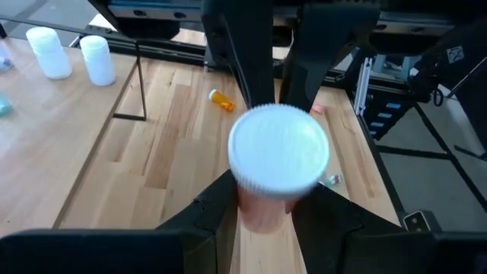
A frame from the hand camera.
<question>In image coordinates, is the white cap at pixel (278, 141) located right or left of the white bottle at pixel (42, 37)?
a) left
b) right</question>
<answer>b</answer>
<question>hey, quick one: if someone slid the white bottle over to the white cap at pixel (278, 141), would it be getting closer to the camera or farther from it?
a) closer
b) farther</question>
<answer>a</answer>
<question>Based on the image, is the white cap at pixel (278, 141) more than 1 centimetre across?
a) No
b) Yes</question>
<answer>b</answer>
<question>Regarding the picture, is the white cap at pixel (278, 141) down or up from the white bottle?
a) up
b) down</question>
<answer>b</answer>
